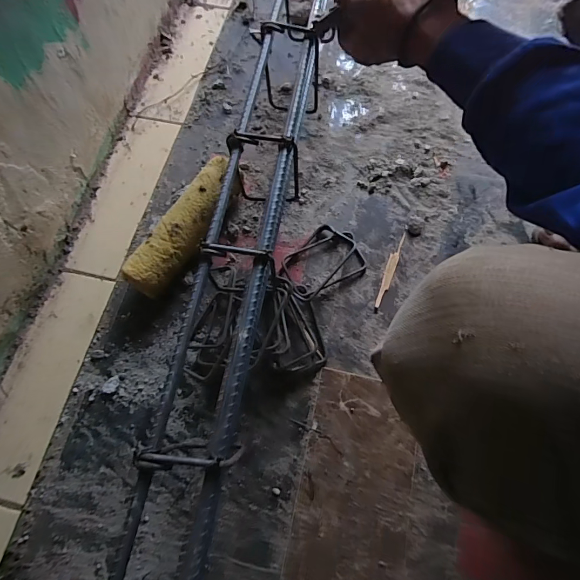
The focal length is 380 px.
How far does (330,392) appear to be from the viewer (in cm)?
50.6

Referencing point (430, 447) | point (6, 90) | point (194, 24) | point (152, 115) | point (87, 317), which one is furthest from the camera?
point (194, 24)

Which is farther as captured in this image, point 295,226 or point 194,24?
point 194,24

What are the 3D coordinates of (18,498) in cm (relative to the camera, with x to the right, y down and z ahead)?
(-34.0, 26.0, 47.4)

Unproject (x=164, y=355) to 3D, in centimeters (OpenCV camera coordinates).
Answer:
(-17.5, 9.2, 52.9)

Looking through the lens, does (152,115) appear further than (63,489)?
Yes

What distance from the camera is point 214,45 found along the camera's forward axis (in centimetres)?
74.3

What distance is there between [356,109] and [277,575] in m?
0.707

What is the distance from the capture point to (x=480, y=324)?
168 mm

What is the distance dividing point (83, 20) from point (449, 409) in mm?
677

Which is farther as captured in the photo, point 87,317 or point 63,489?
point 87,317

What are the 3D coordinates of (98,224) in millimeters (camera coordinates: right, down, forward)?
(-304, -103, 601)

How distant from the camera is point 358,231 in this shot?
58.6 cm

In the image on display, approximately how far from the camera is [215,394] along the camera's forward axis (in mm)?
512

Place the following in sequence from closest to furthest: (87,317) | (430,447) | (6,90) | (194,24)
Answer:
1. (430,447)
2. (6,90)
3. (87,317)
4. (194,24)

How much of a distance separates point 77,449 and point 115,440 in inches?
1.95

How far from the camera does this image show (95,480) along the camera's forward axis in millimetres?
481

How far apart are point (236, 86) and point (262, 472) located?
0.655 metres

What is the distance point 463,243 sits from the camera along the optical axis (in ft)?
1.889

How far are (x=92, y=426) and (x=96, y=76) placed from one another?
50.5 cm

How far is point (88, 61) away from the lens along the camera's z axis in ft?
1.811

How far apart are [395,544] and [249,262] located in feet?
1.344

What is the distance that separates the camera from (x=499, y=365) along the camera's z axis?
0.160m
